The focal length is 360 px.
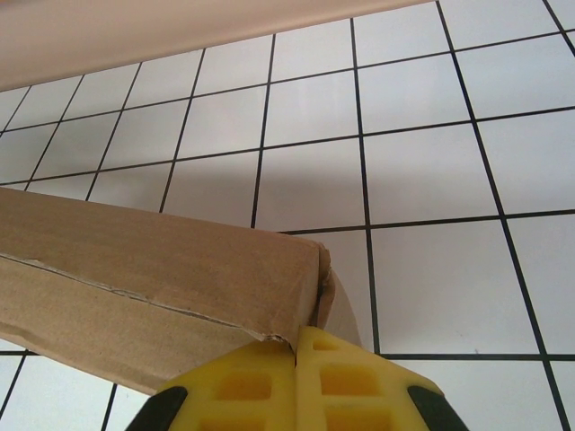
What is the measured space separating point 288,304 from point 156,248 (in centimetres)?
5.0

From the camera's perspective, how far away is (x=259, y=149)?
36.3 centimetres

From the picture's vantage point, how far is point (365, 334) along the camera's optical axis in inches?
9.76

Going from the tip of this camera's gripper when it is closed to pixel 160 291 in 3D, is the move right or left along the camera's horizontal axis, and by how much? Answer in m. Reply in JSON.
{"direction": "left", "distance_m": 0.036}

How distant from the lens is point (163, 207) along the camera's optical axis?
35.5 cm

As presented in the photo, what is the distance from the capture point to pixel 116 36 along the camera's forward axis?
51.1 centimetres

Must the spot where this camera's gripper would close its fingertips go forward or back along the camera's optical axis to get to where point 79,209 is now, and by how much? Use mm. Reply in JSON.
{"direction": "forward", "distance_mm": 46}

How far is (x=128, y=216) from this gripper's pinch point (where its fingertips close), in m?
0.08

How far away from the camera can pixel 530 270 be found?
242 mm

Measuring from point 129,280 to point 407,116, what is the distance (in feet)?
1.01

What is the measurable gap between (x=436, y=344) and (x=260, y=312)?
7.57 inches

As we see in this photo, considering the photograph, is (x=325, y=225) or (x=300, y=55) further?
(x=300, y=55)

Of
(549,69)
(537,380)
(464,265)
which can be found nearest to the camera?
(537,380)

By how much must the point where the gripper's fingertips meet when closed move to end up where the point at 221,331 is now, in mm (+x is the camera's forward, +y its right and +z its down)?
(14, -22, 0)

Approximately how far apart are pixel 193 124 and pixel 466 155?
288mm

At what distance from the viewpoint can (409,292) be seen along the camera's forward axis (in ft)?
0.84

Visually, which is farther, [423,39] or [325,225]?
[423,39]

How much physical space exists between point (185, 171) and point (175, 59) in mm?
212

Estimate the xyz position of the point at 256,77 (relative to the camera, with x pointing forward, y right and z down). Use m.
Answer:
(0.424, -0.037, -0.170)

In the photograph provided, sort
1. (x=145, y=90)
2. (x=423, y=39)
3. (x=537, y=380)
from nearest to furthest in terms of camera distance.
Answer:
(x=537, y=380) < (x=423, y=39) < (x=145, y=90)

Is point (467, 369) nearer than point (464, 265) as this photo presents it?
Yes

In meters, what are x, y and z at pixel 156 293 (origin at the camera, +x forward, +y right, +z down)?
(0.093, -0.034, 0.019)

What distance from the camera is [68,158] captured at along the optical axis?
43.6 cm

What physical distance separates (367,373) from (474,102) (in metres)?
0.33

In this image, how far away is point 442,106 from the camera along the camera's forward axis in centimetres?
33.4

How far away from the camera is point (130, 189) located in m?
0.38

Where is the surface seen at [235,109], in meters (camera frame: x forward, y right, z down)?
(0.404, -0.059, -0.124)
